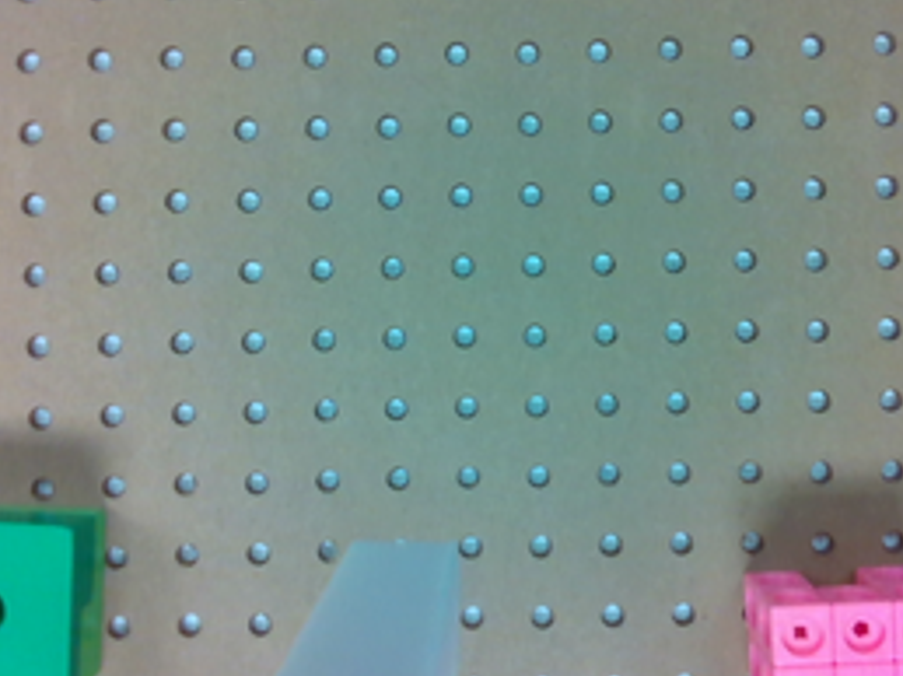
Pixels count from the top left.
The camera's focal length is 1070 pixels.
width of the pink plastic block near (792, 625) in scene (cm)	2.1
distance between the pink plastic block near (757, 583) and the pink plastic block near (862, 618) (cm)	3.8
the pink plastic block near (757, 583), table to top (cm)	1.7
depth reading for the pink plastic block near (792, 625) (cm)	34.9
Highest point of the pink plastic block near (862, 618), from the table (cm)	4.1
